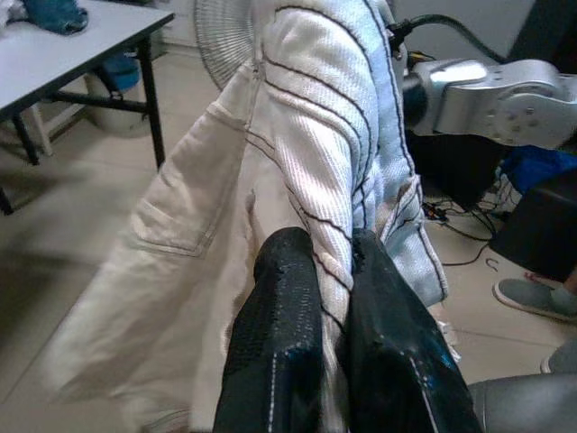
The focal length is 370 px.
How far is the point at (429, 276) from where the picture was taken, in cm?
About 14.1 cm.

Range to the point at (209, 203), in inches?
Its depth is about 7.0 in.

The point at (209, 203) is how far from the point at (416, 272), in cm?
The distance is about 10.0 cm.

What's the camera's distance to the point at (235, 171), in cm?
17.0 cm from the camera.

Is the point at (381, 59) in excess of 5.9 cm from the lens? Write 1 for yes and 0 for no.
1

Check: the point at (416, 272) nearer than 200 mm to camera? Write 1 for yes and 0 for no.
1

